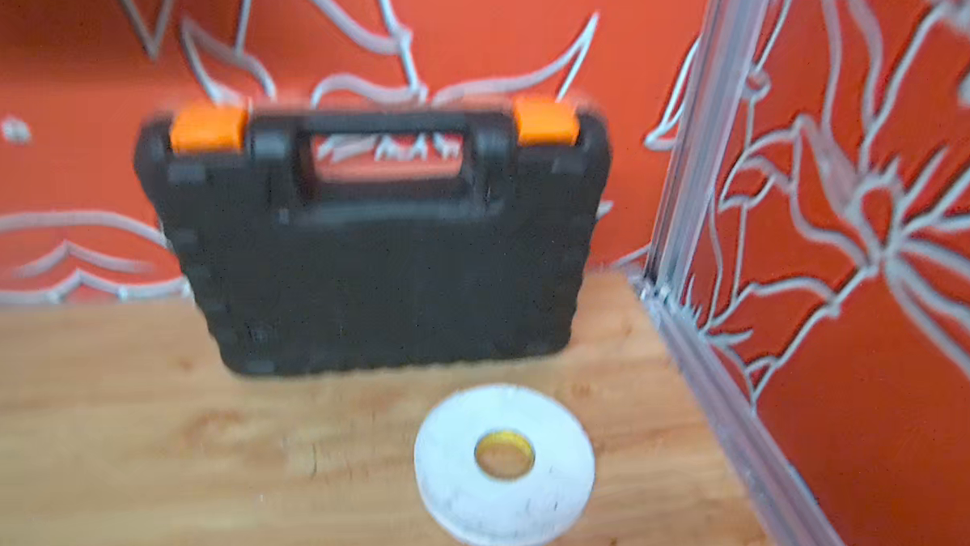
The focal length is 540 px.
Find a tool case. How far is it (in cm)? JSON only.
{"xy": [371, 258], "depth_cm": 34.9}
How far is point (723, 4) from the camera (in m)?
0.465
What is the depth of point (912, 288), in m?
0.311
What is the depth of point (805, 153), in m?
0.390
